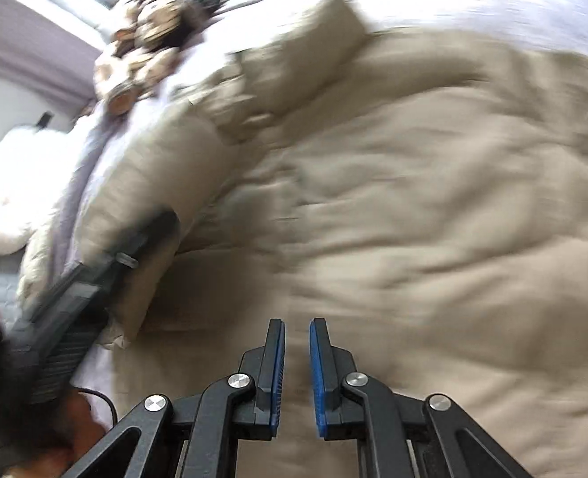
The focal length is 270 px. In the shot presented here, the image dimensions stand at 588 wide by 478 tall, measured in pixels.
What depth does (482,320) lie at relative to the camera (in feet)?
0.370

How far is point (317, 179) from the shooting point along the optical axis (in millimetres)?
201

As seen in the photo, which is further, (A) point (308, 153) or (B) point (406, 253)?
(A) point (308, 153)

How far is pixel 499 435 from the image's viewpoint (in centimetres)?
8.2

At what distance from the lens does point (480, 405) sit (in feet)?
0.314

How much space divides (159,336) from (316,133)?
8.80 inches

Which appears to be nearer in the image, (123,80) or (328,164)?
(328,164)

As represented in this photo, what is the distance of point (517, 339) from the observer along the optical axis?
9.9 centimetres

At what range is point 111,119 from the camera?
0.617 meters

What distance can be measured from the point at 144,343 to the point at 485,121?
0.339 meters

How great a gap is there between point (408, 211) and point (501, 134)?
87mm

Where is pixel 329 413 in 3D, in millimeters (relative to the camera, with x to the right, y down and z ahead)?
(10, 50, 67)

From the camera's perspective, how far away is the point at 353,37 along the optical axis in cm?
19.3

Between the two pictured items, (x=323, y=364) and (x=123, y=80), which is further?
(x=123, y=80)

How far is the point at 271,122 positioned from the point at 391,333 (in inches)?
7.76

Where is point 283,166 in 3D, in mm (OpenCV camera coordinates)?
(-9, -60, 220)

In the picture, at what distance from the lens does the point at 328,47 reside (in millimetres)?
194
